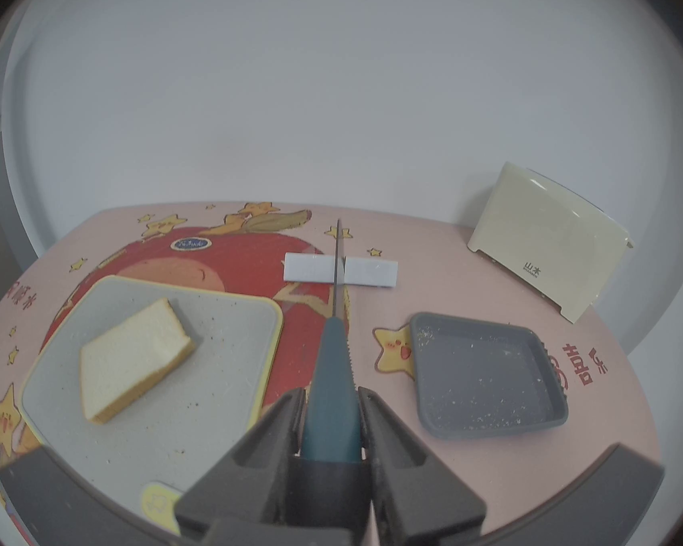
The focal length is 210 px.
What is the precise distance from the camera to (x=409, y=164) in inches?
13.86

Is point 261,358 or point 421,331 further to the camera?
point 421,331

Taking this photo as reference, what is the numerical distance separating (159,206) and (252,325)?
1.391ft

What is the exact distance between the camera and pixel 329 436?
59 mm

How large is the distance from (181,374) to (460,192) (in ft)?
1.645

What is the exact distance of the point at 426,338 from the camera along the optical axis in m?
0.167

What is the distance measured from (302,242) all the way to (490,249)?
0.296 meters

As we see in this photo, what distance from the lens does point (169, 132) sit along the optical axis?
0.929ft

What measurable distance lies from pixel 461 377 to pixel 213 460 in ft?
0.589

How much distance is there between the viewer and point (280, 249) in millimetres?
259

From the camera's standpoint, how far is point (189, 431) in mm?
87

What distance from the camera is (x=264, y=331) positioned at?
0.516 feet

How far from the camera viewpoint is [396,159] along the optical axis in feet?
1.136

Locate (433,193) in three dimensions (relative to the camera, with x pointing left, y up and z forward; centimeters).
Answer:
(-18.3, 15.8, 38.3)

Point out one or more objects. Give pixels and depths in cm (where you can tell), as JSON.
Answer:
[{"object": "knife", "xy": [333, 385]}, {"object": "white strip", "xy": [305, 267], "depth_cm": 20.7}, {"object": "grey plate", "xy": [485, 378], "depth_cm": 13.9}]

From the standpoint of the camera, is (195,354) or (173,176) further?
(173,176)

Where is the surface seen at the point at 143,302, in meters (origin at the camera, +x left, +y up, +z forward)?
(0.198, -0.027, 0.156)

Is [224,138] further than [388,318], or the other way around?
[224,138]
